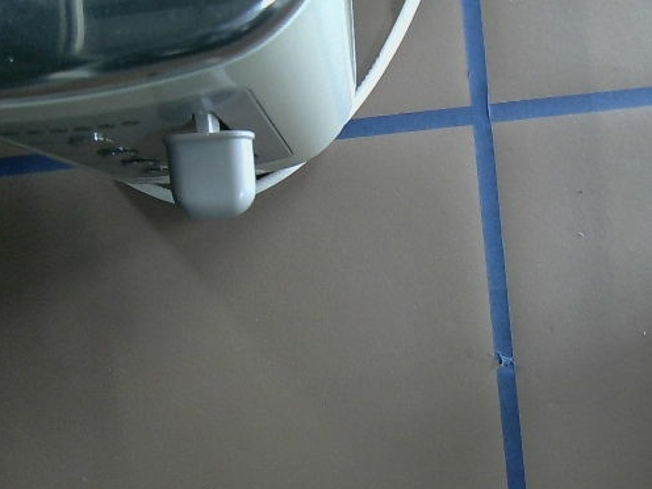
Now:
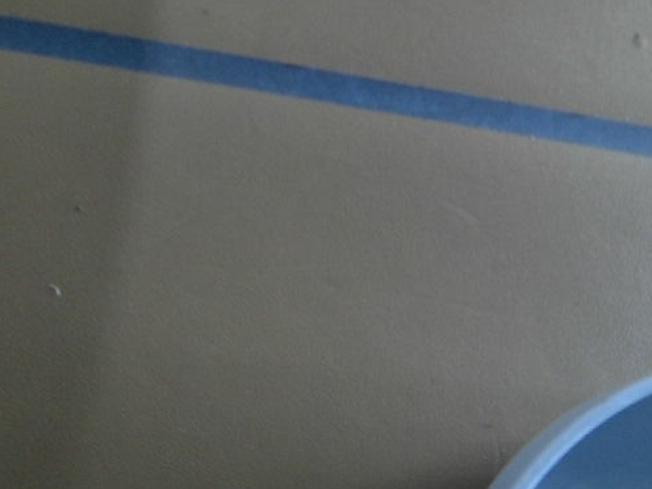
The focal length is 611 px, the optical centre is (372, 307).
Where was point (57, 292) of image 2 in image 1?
[582, 235]
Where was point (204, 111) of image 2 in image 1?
[629, 123]
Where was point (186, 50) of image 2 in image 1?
[611, 93]
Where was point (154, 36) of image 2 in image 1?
[594, 90]
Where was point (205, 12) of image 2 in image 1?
[616, 69]
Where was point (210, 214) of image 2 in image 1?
[645, 177]
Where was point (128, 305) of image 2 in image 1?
[616, 233]
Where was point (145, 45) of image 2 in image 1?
[590, 96]
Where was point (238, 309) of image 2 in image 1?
out of view
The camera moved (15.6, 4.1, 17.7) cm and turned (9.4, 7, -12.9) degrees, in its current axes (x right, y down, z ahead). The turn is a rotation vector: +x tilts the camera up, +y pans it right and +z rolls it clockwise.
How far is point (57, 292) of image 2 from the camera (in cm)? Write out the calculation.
In image 1: (582, 235)
Lens distortion: small
Without the rotation = (582, 235) rotated by (-9.4, -7, 12.9) degrees = (501, 374)
Parallax in x = 501 - 57 = 444 px
Pixels from centre = 501 - 372 = 129 px
Depth = (focal length * move right - pixels from centre * move ahead) / parallax = (611 * 15.6 - 129 * 17.7) / 444 = (9531.6 - 2283.3) / 444 = 7248.3 / 444 = 16.3 cm
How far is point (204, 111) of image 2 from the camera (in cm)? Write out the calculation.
In image 1: (629, 123)
Lens distortion: small
Without the rotation = (629, 123) rotated by (-9.4, -7, 12.9) degrees = (561, 282)
Parallax in x = 561 - 204 = 357 px
Pixels from centre = 561 - 372 = 189 px
Depth = (focal length * move right - pixels from centre * move ahead) / parallax = (611 * 15.6 - 189 * 17.7) / 357 = (9531.6 - 3345.3) / 357 = 6186.3 / 357 = 17.3 cm
